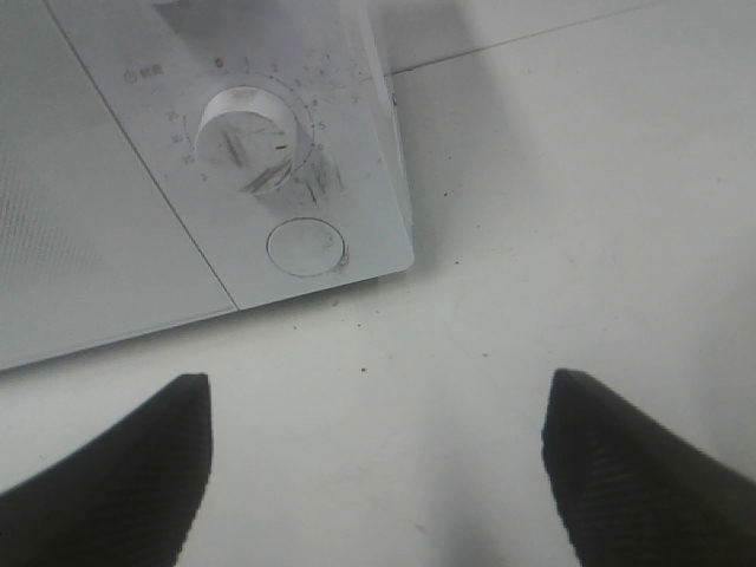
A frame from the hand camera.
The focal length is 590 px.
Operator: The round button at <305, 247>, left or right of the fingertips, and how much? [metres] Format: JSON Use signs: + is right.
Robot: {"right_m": -0.030}
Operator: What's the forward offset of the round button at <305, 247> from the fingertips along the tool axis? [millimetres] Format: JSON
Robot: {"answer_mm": 155}
